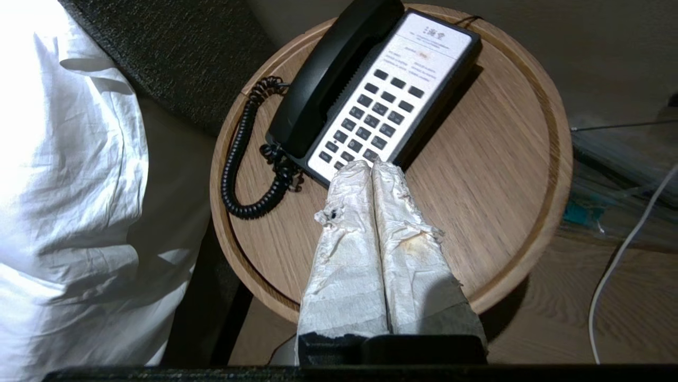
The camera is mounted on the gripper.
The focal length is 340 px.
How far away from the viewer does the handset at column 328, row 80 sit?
351 millimetres.
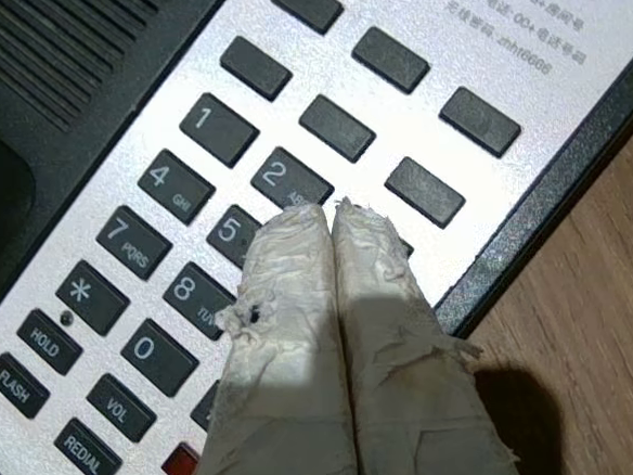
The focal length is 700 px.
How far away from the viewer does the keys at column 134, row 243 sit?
147 millimetres.
